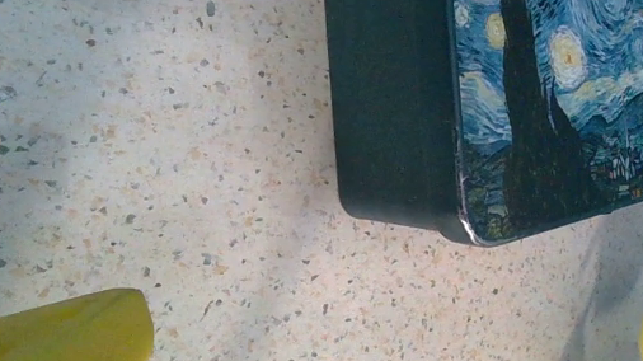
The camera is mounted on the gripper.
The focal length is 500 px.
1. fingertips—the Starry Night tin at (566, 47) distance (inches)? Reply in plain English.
Distance from the fingertips to the Starry Night tin at (566, 47): 5.1 inches.
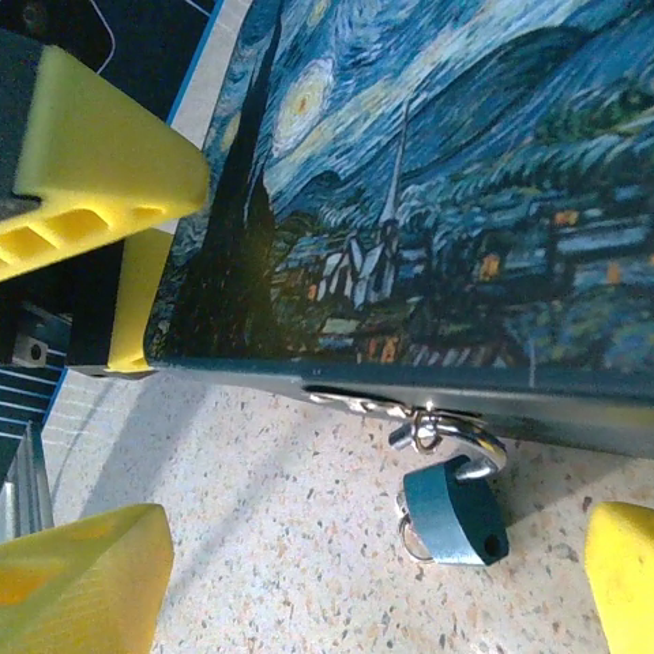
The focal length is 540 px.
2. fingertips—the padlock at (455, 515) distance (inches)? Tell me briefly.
Distance from the fingertips to the padlock at (455, 515): 1.3 inches.
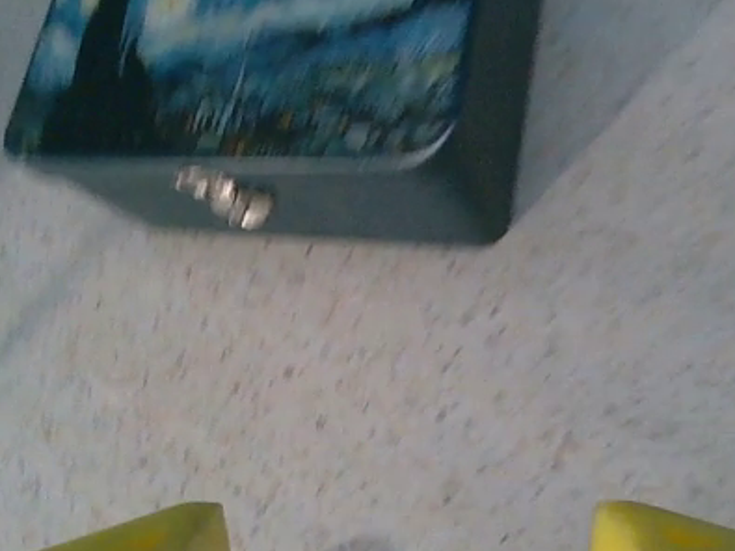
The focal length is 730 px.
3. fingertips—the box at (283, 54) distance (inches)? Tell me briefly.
Distance from the fingertips to the box at (283, 54): 6.7 inches.
